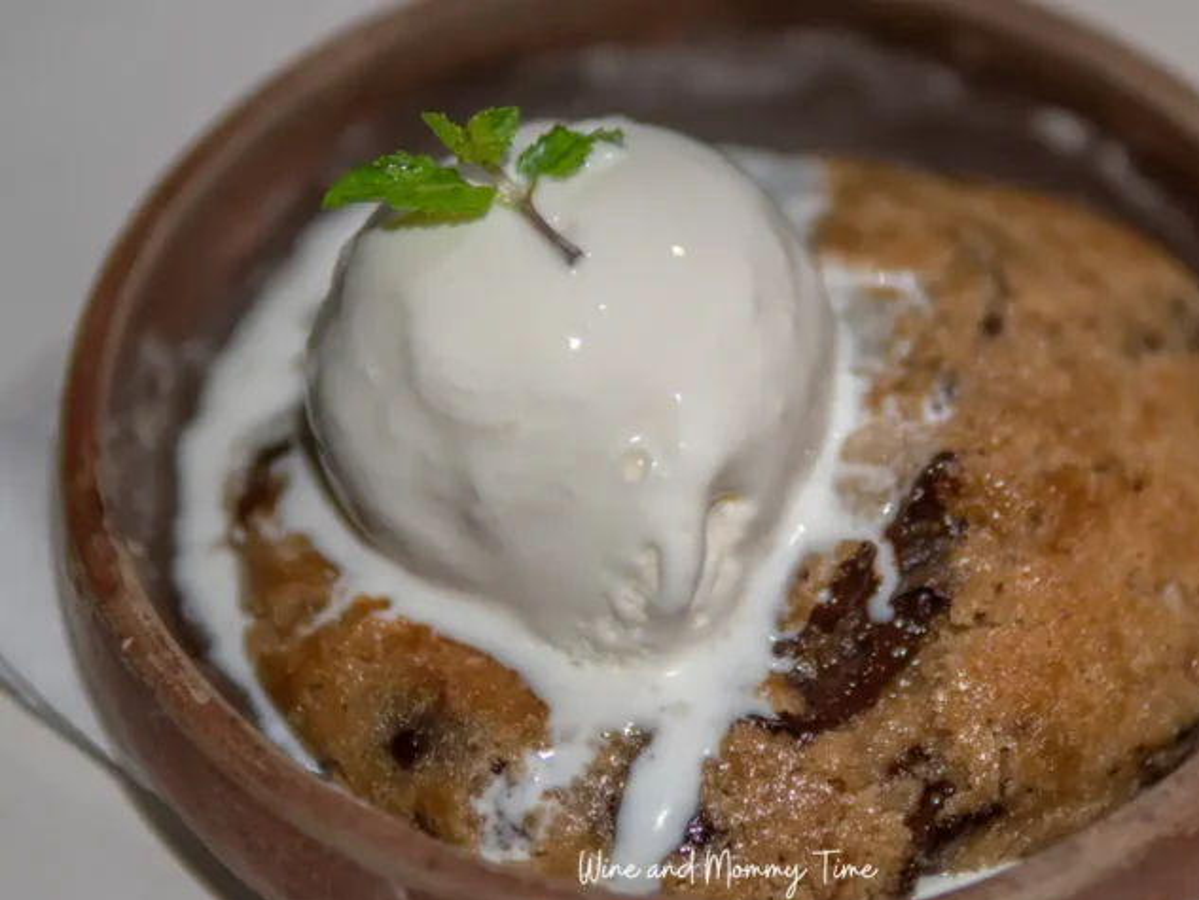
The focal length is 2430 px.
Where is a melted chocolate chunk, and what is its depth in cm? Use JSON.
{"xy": [849, 628], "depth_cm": 26.3}
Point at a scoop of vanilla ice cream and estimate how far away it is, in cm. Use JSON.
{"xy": [580, 396], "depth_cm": 25.2}
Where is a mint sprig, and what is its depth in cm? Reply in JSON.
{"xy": [480, 154], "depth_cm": 26.0}
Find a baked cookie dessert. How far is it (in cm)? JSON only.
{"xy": [879, 660], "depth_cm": 26.1}
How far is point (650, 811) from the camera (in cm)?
25.5
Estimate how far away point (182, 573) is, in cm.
27.7
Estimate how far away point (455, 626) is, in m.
0.27
